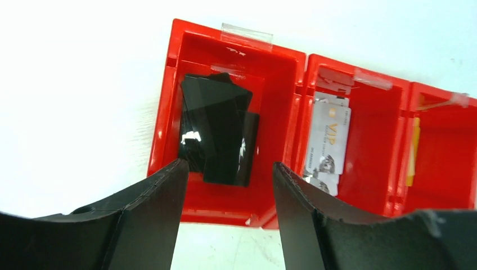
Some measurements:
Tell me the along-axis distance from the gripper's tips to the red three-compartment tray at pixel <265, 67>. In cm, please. roughly 13.1 cm
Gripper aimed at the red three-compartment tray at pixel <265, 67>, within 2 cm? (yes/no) no
